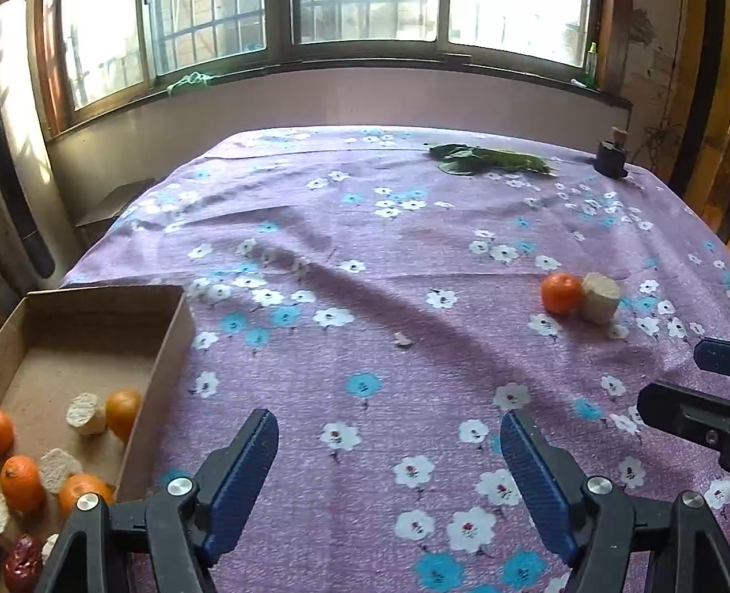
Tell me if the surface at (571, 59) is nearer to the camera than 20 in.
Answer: no
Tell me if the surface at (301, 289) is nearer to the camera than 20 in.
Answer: yes
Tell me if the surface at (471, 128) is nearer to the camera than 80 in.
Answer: yes
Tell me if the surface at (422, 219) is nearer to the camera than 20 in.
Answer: yes
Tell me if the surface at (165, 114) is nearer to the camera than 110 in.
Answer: yes
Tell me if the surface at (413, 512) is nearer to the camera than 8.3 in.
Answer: yes
